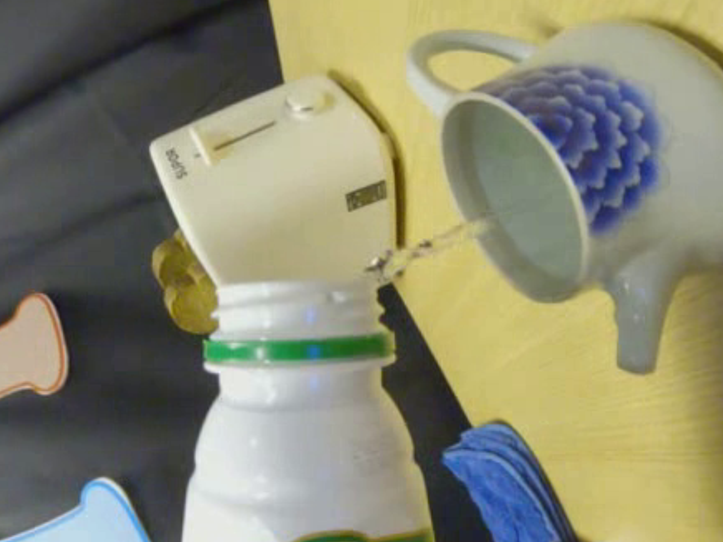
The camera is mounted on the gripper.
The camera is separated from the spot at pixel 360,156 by 0.352 meters.
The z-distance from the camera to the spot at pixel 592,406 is 0.284 meters.
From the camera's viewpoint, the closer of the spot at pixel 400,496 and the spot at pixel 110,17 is the spot at pixel 400,496.
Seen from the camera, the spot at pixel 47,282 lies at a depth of 0.564 meters.
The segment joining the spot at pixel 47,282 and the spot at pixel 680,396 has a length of 0.639 meters.
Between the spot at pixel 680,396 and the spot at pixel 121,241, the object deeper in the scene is the spot at pixel 121,241.
